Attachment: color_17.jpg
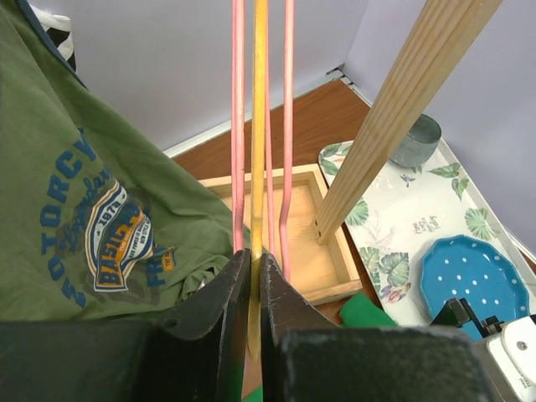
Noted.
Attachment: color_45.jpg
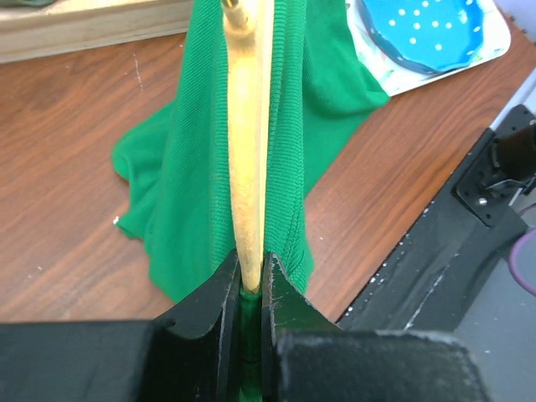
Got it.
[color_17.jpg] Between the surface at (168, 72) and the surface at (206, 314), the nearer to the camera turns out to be the surface at (206, 314).
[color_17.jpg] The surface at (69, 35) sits 37.1 cm from the camera.
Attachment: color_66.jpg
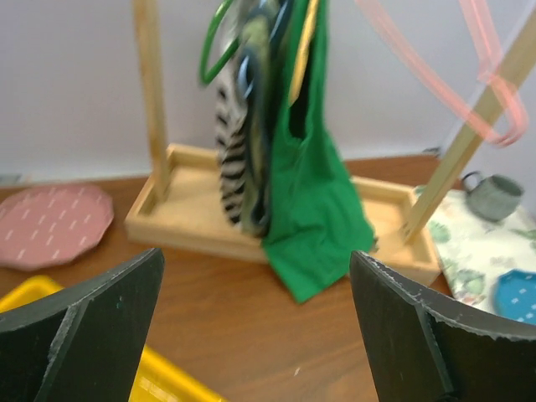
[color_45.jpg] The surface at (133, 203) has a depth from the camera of 29.9 cm.
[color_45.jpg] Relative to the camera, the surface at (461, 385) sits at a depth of 3.0 cm.
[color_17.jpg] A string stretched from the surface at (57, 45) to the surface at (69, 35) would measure 2.3 cm.
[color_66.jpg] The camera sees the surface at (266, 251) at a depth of 56.5 cm.
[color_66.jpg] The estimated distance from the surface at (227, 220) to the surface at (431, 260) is 39.3 cm.
